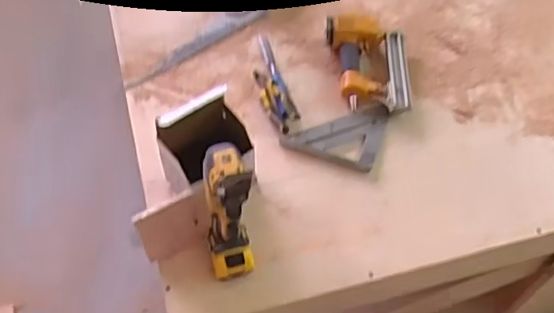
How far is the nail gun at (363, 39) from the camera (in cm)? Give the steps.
Edges: (354, 13), (354, 110)
Actual span across the line of sight ≈ 19.6 cm
Apparent span = 110 − 13 = 97 px
Focal length ≈ 580 px
Distance from the camera = focal length × actual span / apparent span = 580 × 19.6 / 97 = 117.2 cm
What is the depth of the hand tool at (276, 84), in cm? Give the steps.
Edges: (258, 34), (294, 120)
Actual span across the line of sight ≈ 18.4 cm
Apparent span = √((294 − 258)² + (120 − 34)²) = 93 px
Distance from the camera = focal length × actual span / apparent span = 580 × 18.4 / 93 = 114.8 cm
